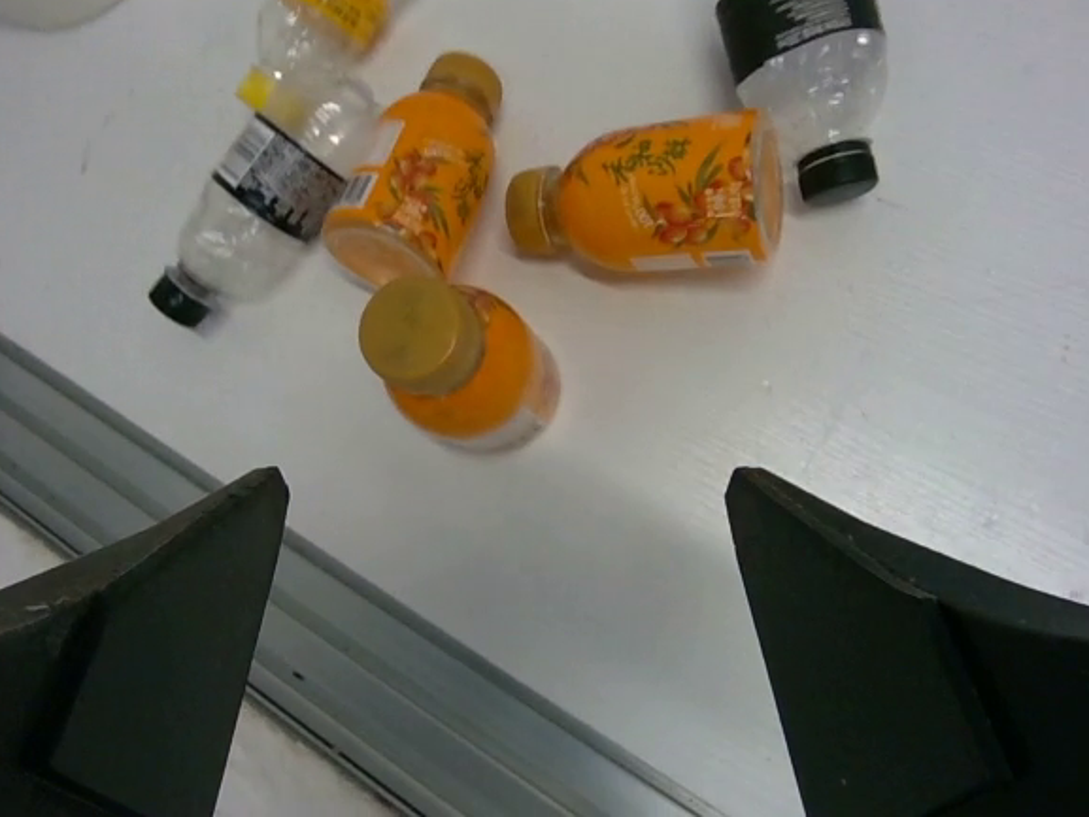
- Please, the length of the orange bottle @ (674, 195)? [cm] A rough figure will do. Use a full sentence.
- Physically, the orange bottle @ (674, 195) is about 12 centimeters in length.
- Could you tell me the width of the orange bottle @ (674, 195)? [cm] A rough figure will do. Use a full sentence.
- To fit around the orange bottle @ (674, 195), the fingers should spread 6 centimeters.
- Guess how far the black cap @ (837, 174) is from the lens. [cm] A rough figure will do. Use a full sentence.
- The black cap @ (837, 174) appears at a camera distance of 31 centimeters.
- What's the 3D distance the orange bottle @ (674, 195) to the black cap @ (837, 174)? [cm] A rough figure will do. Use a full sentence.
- The segment joining the orange bottle @ (674, 195) and the black cap @ (837, 174) has a length of 8 centimeters.
